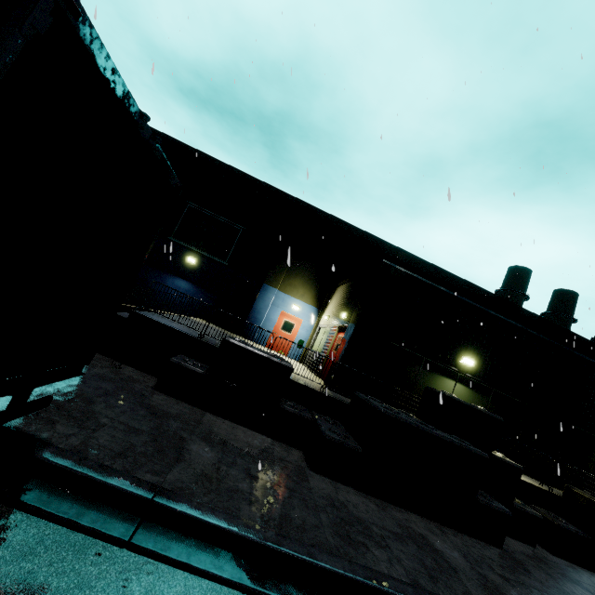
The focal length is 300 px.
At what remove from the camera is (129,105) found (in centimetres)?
259

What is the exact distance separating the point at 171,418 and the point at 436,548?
5636mm

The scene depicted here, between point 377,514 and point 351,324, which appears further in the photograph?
point 351,324

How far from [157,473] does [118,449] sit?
700 mm

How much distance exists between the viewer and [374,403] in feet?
24.3

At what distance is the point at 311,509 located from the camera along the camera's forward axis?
196 inches

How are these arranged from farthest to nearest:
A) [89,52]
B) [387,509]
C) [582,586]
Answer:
[582,586], [387,509], [89,52]

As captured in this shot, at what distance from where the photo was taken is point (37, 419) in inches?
163

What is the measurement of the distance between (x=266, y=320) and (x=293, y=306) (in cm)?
187

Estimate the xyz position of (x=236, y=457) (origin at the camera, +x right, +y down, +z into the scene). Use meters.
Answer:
(-1.15, 3.02, 5.61)

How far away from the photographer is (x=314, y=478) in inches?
246

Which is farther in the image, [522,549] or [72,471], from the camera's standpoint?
[522,549]

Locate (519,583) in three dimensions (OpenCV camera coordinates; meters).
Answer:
(4.19, 5.40, 5.62)

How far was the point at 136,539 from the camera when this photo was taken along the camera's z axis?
10.5 feet

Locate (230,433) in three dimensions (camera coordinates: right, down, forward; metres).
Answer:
(-1.50, 3.02, 6.60)

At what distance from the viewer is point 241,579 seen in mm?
3287

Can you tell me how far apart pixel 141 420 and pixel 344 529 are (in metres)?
3.94

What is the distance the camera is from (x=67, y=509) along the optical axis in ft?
10.5

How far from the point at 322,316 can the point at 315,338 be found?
1.54 meters

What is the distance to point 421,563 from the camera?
15.8 feet

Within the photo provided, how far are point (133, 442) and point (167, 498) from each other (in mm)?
1353

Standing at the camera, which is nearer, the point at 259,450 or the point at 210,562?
the point at 210,562

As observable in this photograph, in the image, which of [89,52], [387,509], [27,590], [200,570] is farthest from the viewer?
[387,509]
